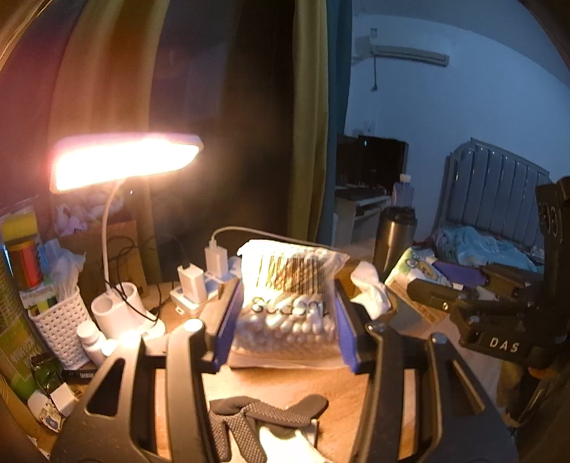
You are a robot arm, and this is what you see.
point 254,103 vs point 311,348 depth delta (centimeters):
73.9
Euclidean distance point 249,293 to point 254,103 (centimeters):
93.6
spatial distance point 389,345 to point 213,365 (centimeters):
6.3
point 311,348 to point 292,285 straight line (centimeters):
3.4
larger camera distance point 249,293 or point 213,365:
point 249,293
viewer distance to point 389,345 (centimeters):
6.4
